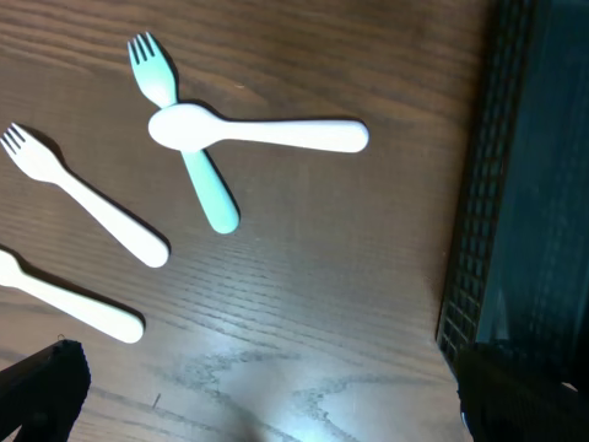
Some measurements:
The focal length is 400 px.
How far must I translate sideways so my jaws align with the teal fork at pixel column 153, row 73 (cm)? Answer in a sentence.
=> The left-right offset of the teal fork at pixel column 153, row 73 with respect to the end effector is 8.2 centimetres left.
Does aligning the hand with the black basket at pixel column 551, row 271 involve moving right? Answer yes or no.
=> yes
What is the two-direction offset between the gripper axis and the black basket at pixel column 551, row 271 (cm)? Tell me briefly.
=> Move the gripper 20.4 centimetres right and 8.5 centimetres down.
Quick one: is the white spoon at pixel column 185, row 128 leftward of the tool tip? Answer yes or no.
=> yes
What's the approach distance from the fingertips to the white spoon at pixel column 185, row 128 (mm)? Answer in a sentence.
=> The forward distance from the fingertips along the gripper's axis to the white spoon at pixel column 185, row 128 is 220 millimetres.
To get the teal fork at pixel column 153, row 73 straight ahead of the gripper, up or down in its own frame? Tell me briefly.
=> It's up in the gripper's frame.
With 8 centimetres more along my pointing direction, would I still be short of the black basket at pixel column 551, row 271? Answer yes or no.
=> yes
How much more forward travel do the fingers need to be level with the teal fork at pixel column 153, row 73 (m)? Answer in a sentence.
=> The fingertips would draw level with the teal fork at pixel column 153, row 73 after a forward move of 0.235 metres.
